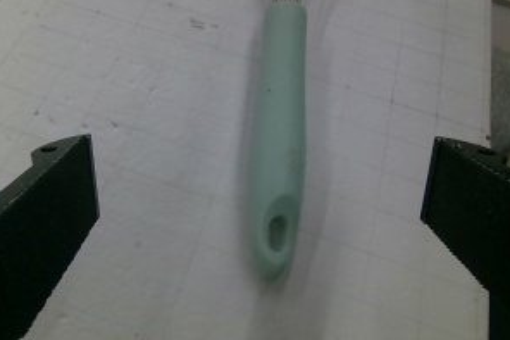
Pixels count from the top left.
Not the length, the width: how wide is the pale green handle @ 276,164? About 0.8 in.
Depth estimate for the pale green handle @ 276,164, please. About 5.9 in.
